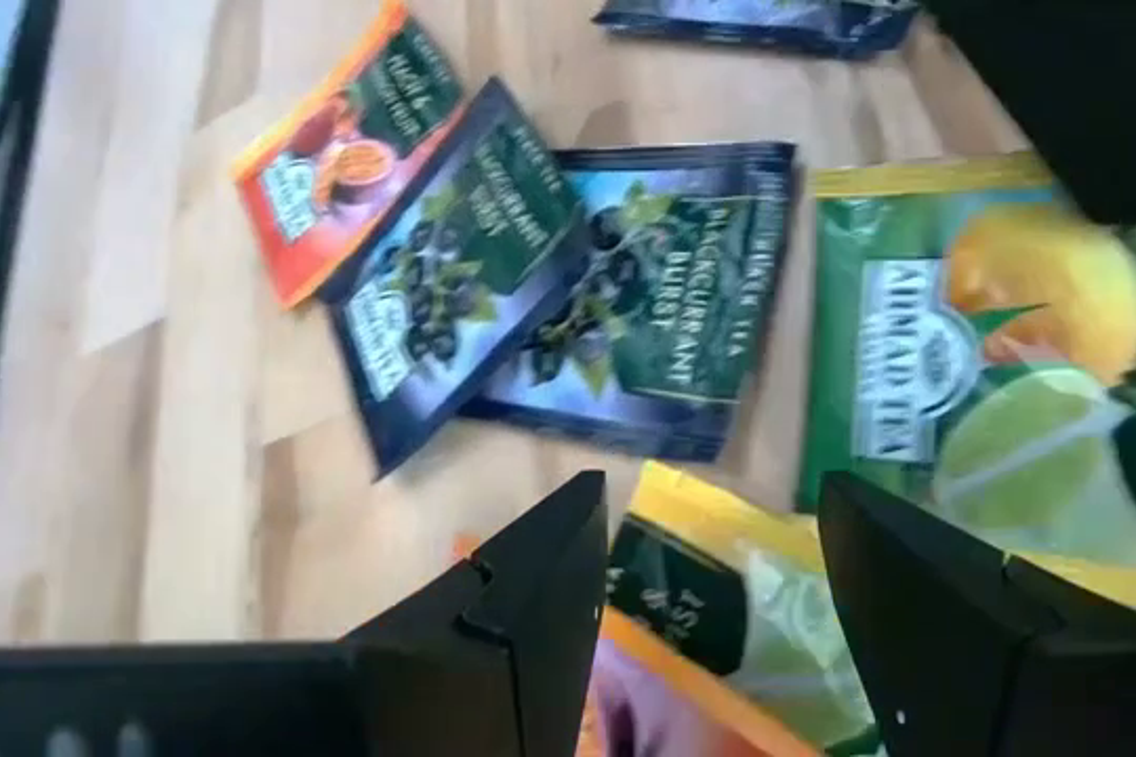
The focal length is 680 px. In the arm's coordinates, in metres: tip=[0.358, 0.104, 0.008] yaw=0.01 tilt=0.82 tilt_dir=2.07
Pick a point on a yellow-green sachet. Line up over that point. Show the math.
Yellow-green sachet: at (743, 612)
Going straight down, the gripper lands at: (746, 503)
Error right in the image ≈ -0.001 m
Error up in the image ≈ -0.018 m
Image right, in the arm's axes = (cos(yaw), sin(yaw)) = (cos(0.01), sin(0.01)) = (1.000, 0.010)
Image up, in the arm's axes = (-sin(yaw), cos(yaw)) = (-0.010, 1.000)
Move = error right · image right + error up · image up = -0.001 · (1.000, 0.010) + (-0.018) · (-0.010, 1.000) = (-0.001, -0.018) m
Target = tip + move = (0.358, 0.104) + (-0.001, -0.018) = (0.357, 0.086) m
Distance to move = √((-0.001)² + (-0.018)²) = 0.018 m
Already lined up (within 0.02 m)? 0.018 < 0.02, so yes
